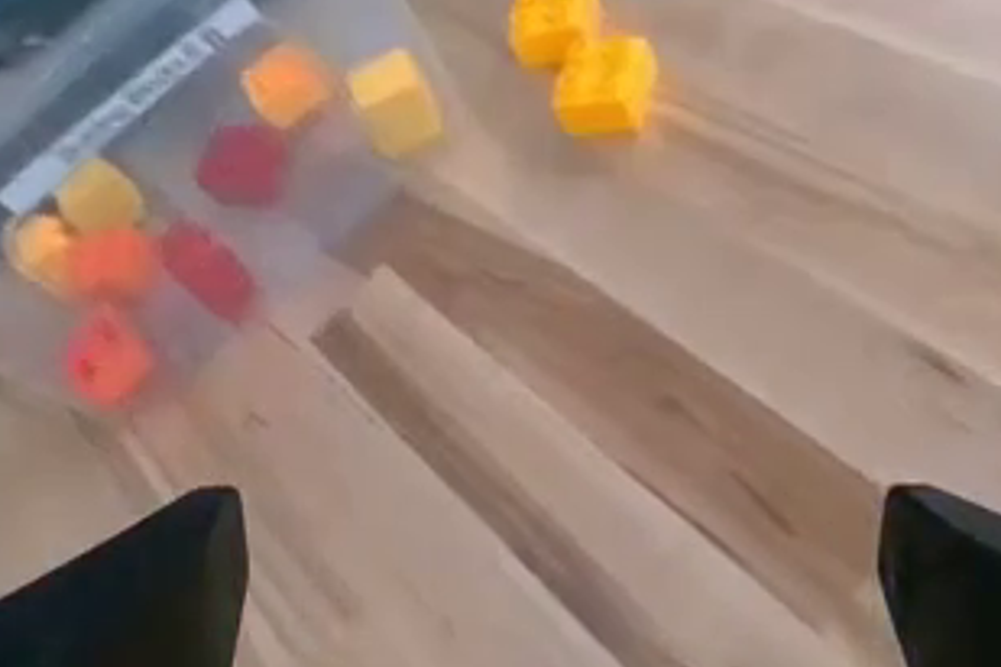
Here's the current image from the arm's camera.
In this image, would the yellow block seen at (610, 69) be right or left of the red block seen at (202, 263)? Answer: Right
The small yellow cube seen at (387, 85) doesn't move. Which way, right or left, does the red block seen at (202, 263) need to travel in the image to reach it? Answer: Right
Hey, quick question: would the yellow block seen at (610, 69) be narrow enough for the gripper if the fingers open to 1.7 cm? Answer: No
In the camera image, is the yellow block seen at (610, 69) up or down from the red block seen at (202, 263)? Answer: Up
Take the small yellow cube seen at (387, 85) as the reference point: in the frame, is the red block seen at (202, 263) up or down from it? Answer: Down
